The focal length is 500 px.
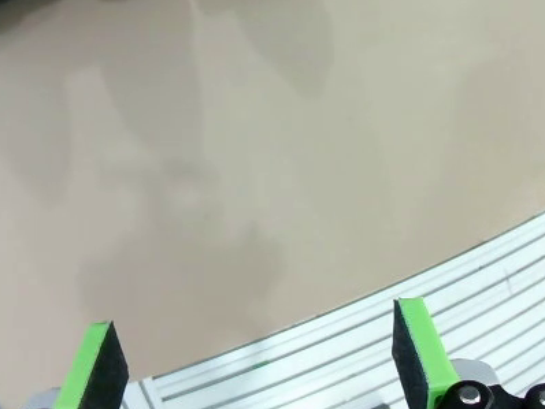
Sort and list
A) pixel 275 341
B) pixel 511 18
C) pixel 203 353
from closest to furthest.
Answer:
pixel 203 353, pixel 511 18, pixel 275 341

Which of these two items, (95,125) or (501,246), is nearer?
(95,125)

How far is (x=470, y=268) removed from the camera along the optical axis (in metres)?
0.608

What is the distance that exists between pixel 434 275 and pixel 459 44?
0.948 feet

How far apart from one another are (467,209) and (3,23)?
0.466 meters

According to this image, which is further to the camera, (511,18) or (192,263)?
(511,18)

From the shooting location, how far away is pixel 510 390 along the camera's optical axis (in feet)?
2.069

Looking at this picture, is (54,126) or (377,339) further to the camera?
(377,339)

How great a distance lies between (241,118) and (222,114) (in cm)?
1.7

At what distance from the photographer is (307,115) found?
42.7 centimetres

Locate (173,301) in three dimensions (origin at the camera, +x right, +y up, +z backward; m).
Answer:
(-0.084, -0.083, -0.414)

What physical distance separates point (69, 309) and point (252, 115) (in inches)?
9.12

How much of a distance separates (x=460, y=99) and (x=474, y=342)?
0.343 m

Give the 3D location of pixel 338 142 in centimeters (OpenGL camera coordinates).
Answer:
(5.9, 5.4, -43.2)

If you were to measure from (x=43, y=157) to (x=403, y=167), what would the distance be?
0.318 meters

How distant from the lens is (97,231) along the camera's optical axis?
401mm

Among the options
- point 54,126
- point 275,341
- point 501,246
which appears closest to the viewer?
point 54,126

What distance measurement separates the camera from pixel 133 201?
1.329 ft

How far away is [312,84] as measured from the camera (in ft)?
1.399

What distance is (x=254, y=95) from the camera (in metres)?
0.418

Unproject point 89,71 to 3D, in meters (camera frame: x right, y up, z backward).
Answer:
(-0.155, 0.113, -0.393)

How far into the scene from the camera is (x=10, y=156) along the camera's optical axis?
1.263 ft

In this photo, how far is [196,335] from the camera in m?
0.419
